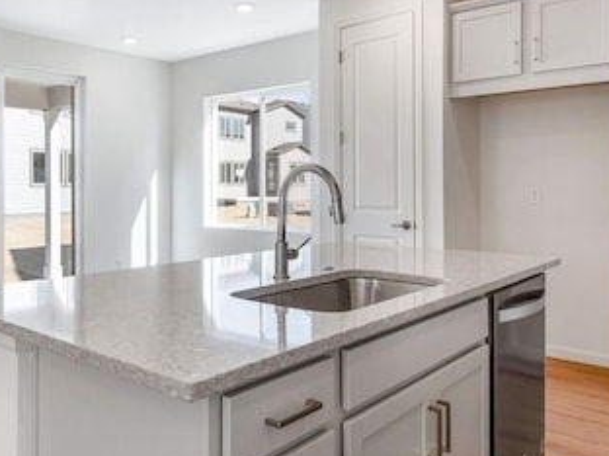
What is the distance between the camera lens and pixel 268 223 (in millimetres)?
5700

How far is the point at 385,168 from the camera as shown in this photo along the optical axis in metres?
3.96

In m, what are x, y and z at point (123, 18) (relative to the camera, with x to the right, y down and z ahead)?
(-1.50, -1.74, 4.56)

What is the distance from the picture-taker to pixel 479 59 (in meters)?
3.64

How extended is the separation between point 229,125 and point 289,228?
1.36 m

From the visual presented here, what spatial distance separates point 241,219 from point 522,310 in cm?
405

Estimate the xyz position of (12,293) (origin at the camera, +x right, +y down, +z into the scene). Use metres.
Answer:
(-0.79, 0.17, 1.53)

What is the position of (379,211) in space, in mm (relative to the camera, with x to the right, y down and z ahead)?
(496, -126, 4021)

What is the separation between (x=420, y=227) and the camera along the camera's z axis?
3834 mm

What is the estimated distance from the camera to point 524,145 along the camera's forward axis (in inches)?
157

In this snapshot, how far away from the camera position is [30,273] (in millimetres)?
5403

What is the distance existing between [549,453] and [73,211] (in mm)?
4576

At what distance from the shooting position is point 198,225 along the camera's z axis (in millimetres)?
6141

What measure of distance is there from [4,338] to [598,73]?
3237 millimetres

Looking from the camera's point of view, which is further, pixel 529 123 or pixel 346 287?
pixel 529 123

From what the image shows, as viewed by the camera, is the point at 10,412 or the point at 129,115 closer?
the point at 10,412

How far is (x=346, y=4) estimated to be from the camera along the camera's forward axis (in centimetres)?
403

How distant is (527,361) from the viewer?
7.35 ft

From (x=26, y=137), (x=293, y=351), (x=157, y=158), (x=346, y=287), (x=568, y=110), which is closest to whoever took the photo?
(x=293, y=351)

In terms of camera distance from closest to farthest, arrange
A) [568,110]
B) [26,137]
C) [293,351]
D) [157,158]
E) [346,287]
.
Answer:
[293,351], [346,287], [568,110], [26,137], [157,158]

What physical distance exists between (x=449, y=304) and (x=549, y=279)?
8.58 ft

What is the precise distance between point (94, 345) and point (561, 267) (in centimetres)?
348

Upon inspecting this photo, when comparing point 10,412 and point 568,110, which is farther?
point 568,110
